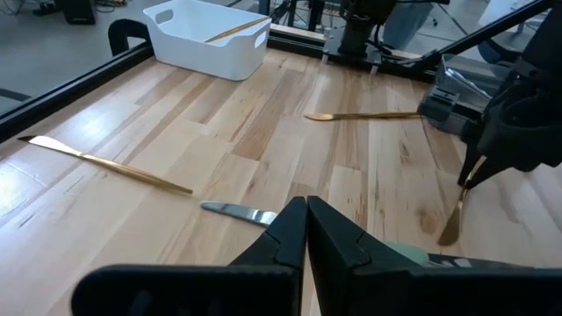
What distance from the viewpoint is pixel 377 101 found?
1.679ft

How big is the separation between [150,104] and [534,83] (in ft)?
1.45

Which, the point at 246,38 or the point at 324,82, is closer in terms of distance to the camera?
the point at 246,38

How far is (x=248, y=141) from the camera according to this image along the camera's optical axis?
14.70 inches

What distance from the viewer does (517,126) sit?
0.786 ft

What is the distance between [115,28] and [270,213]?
0.49 m

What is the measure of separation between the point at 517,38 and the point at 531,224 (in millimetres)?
2658

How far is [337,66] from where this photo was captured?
612 millimetres

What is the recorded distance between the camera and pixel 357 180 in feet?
1.13

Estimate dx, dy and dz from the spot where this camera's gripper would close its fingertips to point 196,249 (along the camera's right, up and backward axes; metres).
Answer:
(-0.086, -0.059, -0.139)

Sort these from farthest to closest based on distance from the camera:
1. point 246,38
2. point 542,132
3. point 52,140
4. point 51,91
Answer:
point 246,38, point 51,91, point 52,140, point 542,132

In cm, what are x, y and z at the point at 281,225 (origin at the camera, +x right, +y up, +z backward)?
(0.0, -1.8, -7.9)

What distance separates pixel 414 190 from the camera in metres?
0.34

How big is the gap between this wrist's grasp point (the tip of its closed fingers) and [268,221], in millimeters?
177

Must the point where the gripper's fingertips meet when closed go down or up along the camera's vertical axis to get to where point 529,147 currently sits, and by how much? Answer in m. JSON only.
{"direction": "up", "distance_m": 0.030}

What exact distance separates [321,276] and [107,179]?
0.942ft

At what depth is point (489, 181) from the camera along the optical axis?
1.230 ft

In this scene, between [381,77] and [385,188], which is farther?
[381,77]

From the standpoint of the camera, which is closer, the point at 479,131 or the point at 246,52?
the point at 479,131

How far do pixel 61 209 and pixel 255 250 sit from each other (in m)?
0.28

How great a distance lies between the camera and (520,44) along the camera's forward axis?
2.08m

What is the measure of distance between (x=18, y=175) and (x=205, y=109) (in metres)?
0.22

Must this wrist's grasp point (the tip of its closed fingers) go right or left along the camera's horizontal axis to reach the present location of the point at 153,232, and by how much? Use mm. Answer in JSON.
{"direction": "left", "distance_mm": 127}

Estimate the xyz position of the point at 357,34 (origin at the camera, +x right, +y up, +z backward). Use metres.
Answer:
(0.156, 0.262, -0.590)

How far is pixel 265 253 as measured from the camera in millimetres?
63

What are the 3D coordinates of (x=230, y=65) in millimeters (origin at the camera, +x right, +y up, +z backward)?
(-85, 156, -464)

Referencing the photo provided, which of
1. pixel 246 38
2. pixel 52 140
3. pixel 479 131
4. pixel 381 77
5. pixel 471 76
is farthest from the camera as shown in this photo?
pixel 381 77
